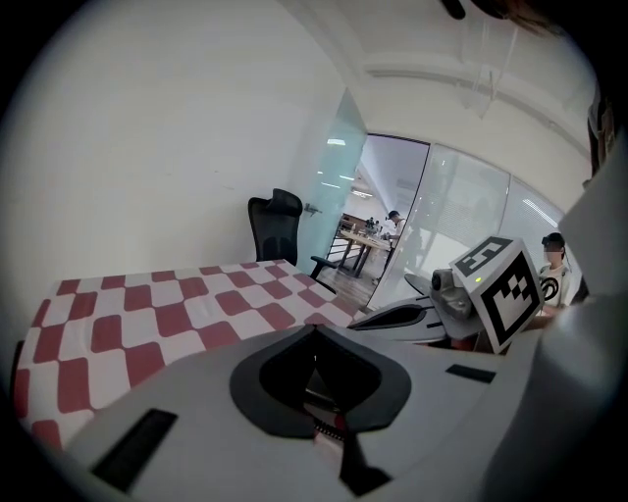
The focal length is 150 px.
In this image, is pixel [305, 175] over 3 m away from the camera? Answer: No
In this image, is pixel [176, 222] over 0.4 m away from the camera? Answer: Yes
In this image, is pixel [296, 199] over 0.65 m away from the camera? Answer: Yes
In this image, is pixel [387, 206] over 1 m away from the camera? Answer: Yes
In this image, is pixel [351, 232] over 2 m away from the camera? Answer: Yes
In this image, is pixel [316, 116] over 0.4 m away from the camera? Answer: Yes
